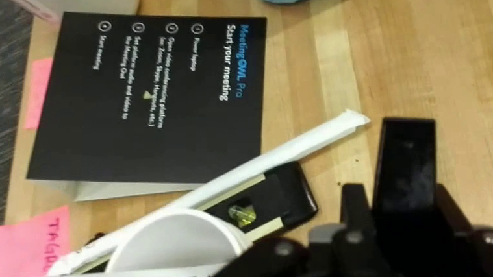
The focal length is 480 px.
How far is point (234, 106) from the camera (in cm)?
38.4
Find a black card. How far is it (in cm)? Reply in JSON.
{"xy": [150, 119], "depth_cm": 37.7}
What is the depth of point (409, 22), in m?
0.37
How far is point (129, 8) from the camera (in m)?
0.46
